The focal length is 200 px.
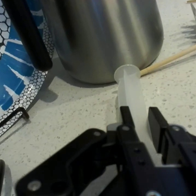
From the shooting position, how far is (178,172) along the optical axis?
91 millimetres

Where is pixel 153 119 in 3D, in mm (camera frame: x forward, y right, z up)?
(150, 42, -16)

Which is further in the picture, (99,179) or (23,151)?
(23,151)

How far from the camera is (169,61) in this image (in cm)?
24.6

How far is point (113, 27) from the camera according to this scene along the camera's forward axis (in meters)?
0.222

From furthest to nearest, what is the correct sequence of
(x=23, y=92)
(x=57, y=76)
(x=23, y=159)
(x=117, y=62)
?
(x=57, y=76)
(x=23, y=92)
(x=117, y=62)
(x=23, y=159)

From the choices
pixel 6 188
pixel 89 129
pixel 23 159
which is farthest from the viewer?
pixel 23 159

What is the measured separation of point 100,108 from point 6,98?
13.4 cm

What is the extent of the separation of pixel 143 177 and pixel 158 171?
18 mm

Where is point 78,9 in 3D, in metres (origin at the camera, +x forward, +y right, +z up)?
(0.212, -0.021, 0.094)

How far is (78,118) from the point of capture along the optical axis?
23.8 cm

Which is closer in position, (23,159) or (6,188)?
(6,188)

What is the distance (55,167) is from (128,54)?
0.592ft

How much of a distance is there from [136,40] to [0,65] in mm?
185

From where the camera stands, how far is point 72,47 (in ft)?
0.798

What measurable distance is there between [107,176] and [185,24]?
0.273m

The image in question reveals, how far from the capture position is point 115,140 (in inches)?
4.83

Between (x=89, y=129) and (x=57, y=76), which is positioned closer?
(x=89, y=129)

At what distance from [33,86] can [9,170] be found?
116 mm

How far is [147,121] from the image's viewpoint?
16.5 cm

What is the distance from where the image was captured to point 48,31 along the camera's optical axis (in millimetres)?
304

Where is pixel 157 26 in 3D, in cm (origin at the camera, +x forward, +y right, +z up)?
(26.2, 7.9, 9.5)

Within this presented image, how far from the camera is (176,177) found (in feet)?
0.287
